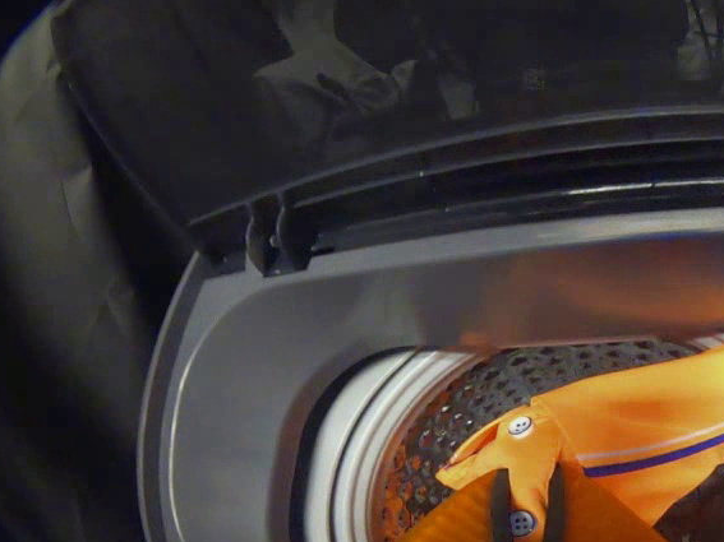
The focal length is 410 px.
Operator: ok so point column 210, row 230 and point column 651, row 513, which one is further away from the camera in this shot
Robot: Point column 210, row 230
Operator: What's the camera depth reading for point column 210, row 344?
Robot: 185 mm
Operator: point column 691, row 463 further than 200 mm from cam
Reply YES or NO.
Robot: NO
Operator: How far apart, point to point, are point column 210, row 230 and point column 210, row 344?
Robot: 67 mm
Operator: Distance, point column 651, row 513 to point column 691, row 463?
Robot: 26 mm
